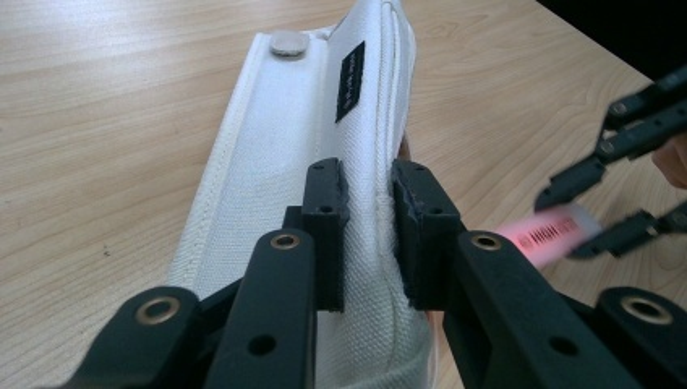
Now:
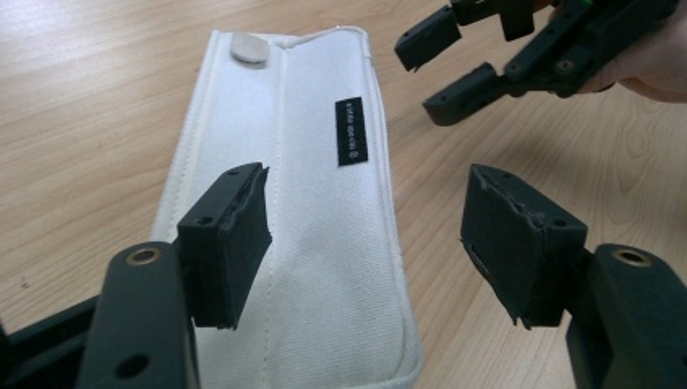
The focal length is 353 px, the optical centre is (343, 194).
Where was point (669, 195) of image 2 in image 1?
out of view
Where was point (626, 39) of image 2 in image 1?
out of view
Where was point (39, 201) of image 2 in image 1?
[121, 176]
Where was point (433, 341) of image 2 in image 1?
hidden
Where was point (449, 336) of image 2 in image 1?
hidden
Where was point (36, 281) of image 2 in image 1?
[116, 250]
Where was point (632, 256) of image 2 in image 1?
on the gripper
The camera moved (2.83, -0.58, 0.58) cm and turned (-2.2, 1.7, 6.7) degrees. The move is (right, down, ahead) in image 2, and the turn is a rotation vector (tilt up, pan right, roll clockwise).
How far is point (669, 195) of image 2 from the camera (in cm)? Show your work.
Same point in image 1: out of view, so can't triangulate
Depth by eye ≈ 29.2 cm
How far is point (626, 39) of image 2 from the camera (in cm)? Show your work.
Same point in image 1: out of view, so can't triangulate
Depth by eye ≈ 16.4 cm
